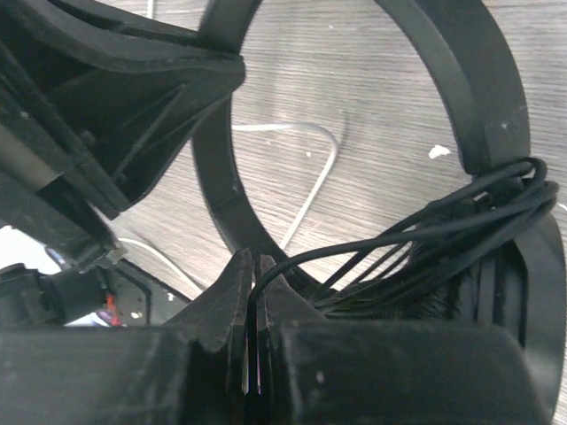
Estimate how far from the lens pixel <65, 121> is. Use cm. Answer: 9.4 cm
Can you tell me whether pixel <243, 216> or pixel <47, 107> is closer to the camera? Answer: pixel <47, 107>
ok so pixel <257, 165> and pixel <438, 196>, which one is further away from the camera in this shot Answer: pixel <257, 165>
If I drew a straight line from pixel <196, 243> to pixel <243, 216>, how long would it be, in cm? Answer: 16.2 cm
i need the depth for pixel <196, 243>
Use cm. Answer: 35.5 cm
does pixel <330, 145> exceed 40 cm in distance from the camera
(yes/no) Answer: no
